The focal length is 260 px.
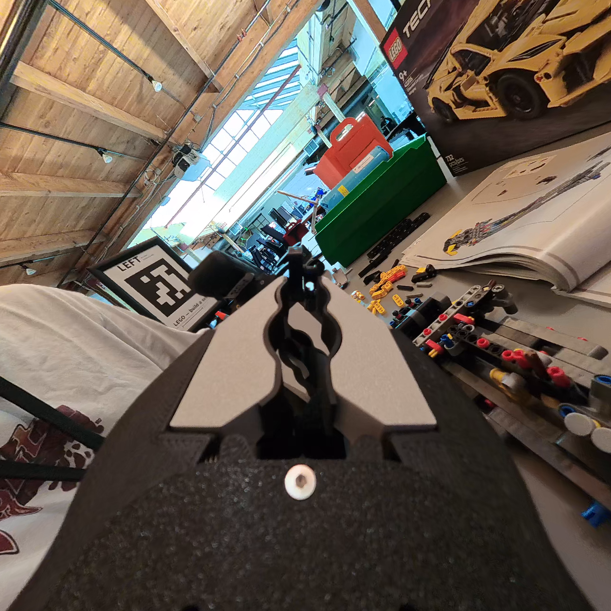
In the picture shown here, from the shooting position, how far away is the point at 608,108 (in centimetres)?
27.0

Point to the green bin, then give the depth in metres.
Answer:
(380, 205), 0.525 metres

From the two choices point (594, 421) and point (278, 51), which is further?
point (278, 51)

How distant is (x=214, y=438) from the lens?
0.202 ft

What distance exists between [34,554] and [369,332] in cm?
28.3

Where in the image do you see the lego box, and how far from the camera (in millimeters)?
(512, 73), 311 millimeters

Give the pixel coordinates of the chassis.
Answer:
(479, 333)

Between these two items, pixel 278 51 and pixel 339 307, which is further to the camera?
pixel 278 51

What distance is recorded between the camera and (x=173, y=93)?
3863mm

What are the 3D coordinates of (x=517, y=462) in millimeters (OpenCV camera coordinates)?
(108, 81, 131)

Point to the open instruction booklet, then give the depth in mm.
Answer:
(529,231), 192 mm

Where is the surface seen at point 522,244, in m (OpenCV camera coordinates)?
(0.156, -0.044, 0.185)

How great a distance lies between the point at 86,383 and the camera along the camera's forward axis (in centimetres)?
29.4

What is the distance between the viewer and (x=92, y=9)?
7.856 ft

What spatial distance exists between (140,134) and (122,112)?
0.314 meters

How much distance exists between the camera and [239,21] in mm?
3730

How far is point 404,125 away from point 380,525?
5.935 ft

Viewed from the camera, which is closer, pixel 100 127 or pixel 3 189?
pixel 3 189

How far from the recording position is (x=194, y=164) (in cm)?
431.3

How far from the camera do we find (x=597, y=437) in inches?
3.52

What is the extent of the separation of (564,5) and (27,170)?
4.897 m
